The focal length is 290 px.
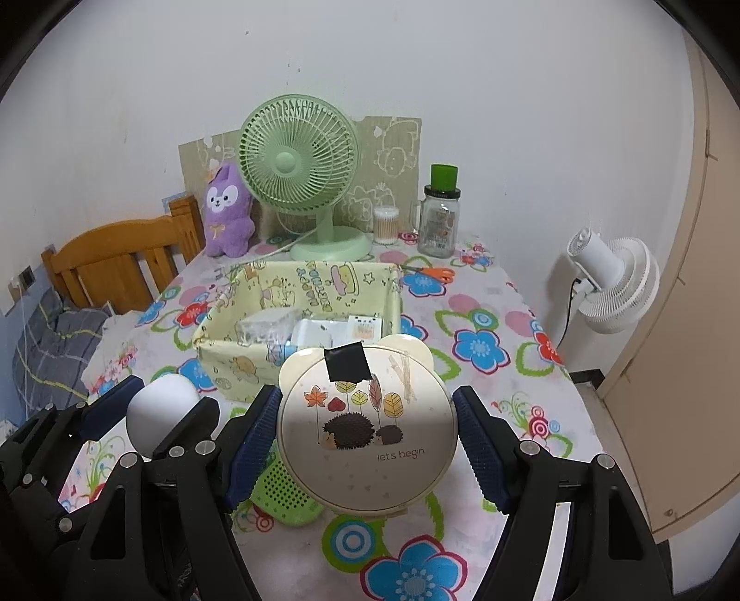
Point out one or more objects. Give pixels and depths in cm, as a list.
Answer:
- egg [160, 414]: 11.1 cm
- box [231, 365]: 24.6 cm

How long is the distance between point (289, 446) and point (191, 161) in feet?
2.47

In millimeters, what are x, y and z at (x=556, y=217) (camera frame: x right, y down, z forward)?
(528, -278, 633)

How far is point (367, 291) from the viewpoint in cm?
35.9

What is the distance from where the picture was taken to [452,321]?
0.41 m

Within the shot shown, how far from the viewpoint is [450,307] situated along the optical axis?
432 millimetres

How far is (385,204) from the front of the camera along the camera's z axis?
2.103 feet

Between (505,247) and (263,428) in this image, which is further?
(505,247)

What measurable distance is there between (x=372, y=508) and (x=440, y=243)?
52.2 cm

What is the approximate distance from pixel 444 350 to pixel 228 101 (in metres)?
0.69

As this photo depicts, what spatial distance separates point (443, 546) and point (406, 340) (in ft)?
0.64

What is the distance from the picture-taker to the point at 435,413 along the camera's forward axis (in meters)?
0.11

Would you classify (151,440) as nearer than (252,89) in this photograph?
Yes

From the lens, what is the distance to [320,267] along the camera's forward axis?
0.35m

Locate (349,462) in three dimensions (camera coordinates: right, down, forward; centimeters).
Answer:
(-0.7, 5.5, 9.8)

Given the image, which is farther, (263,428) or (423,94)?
(423,94)

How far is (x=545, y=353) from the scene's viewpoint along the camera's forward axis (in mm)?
348

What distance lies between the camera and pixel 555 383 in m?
0.30
